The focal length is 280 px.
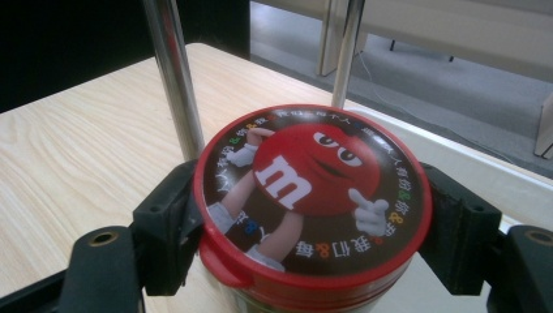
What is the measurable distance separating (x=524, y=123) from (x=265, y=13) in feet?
7.022

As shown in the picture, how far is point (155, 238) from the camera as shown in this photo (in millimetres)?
66

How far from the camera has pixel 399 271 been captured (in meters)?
0.067

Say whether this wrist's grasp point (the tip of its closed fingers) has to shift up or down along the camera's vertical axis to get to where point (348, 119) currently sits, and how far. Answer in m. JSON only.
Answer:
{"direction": "up", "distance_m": 0.022}

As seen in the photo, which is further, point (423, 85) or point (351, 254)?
point (423, 85)

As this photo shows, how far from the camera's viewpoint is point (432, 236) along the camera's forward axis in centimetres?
8.2

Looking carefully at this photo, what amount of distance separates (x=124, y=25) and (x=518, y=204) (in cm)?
107.0

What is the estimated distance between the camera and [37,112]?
39.2cm

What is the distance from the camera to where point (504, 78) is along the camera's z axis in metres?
2.009

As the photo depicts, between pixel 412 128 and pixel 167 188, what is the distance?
274 mm

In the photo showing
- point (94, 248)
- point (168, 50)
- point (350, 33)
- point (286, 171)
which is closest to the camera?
point (94, 248)

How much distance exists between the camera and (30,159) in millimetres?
328

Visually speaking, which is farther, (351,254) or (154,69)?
(154,69)

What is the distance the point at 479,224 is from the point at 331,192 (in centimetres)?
3.6

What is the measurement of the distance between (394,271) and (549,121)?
1.988 metres

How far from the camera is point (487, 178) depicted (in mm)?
259

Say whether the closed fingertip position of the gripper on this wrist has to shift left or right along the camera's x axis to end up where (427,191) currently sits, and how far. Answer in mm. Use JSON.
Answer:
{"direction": "right", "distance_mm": 34}

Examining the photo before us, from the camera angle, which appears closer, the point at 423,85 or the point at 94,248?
the point at 94,248

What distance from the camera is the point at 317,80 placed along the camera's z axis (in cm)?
180.0

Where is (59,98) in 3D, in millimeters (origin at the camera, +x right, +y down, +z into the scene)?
(-322, -88, 418)

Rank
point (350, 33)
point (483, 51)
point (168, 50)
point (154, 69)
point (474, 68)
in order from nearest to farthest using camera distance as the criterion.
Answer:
point (168, 50), point (350, 33), point (154, 69), point (483, 51), point (474, 68)

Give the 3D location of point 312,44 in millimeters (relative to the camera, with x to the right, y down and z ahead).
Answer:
(286, -862, 2167)

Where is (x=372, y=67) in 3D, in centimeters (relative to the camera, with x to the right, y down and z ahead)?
(70.8, -65.7, 205.5)

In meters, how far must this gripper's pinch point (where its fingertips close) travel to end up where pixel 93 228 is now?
0.247

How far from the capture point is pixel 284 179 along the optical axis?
0.261ft

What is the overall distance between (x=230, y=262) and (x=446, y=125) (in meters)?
1.822

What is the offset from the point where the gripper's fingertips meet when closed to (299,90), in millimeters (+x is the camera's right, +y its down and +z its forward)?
(30, -117, 348)
